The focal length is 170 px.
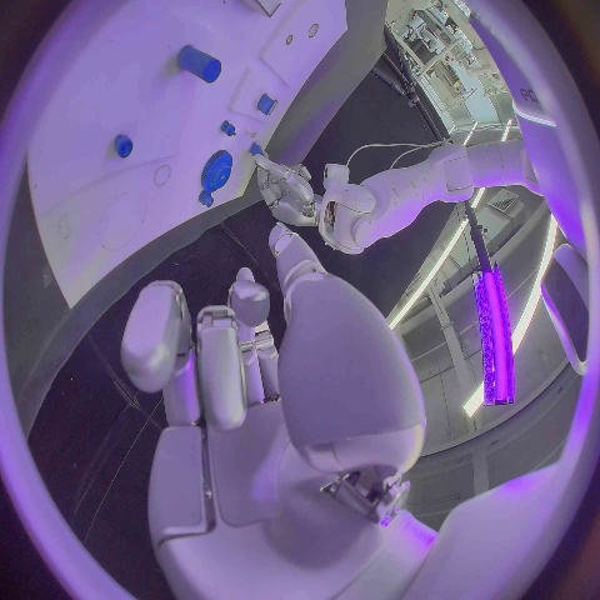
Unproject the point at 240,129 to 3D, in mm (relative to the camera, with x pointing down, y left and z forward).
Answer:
(-218, 86, 209)

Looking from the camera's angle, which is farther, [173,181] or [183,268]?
[183,268]

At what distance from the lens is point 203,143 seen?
167 mm

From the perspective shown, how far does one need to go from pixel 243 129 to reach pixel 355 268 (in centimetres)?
106.9

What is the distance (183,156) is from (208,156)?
5.0cm

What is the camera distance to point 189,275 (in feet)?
2.084

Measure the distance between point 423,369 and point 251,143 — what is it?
332.2 centimetres

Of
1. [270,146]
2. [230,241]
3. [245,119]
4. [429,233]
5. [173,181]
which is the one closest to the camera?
[173,181]

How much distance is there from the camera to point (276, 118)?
26.3cm

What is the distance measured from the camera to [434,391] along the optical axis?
209.0 centimetres

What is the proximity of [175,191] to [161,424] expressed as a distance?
26.87 inches

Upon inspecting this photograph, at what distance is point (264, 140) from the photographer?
29.5 centimetres

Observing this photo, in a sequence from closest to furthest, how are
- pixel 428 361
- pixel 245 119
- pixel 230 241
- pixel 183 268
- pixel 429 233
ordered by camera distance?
pixel 245 119 → pixel 183 268 → pixel 230 241 → pixel 429 233 → pixel 428 361

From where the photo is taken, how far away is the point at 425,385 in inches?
88.21

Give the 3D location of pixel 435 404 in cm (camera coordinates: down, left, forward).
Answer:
(138.3, -232.1, 199.0)

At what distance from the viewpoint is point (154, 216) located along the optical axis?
172 mm

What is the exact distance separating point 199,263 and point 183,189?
1.791ft

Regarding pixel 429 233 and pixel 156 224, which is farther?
pixel 429 233

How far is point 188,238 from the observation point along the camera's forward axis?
0.972 feet

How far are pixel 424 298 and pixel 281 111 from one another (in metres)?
3.112

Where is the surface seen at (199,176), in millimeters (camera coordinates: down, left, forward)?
(-152, 147, 209)

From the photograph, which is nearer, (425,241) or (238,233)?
(238,233)

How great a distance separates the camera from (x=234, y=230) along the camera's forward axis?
0.786m
